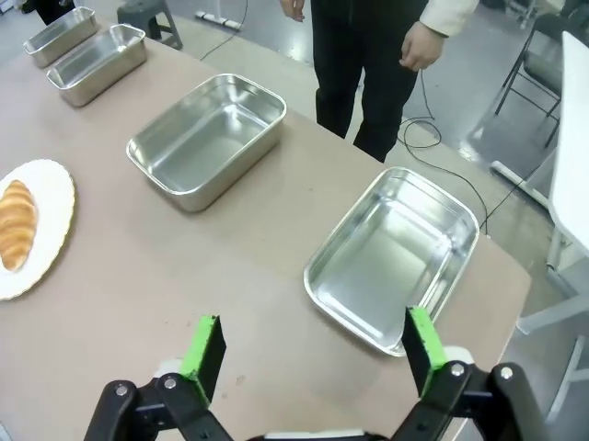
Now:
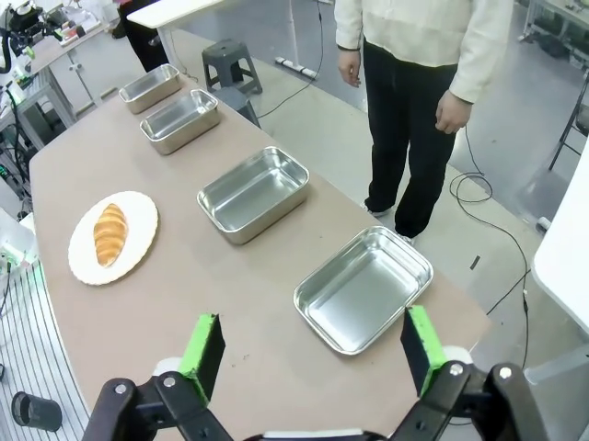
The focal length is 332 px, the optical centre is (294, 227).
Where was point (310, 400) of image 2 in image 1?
[345, 422]
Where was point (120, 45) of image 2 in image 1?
[29, 19]
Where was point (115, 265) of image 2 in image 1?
[27, 266]
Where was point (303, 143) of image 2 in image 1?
hidden
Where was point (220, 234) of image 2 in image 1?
[165, 200]
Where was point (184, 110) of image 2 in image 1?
[102, 52]
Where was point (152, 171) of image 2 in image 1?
[63, 129]
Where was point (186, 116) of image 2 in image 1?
[104, 58]
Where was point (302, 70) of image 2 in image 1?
[225, 22]
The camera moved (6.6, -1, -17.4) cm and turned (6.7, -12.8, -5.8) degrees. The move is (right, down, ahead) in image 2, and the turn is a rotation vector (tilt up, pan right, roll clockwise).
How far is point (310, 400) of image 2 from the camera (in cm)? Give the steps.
In image 1: (345, 422)
Lens distortion: too large to triangulate
Depth ≈ 41.6 cm
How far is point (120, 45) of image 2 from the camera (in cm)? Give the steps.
In image 1: (29, 19)
Lens distortion: too large to triangulate
Depth ≈ 354.8 cm
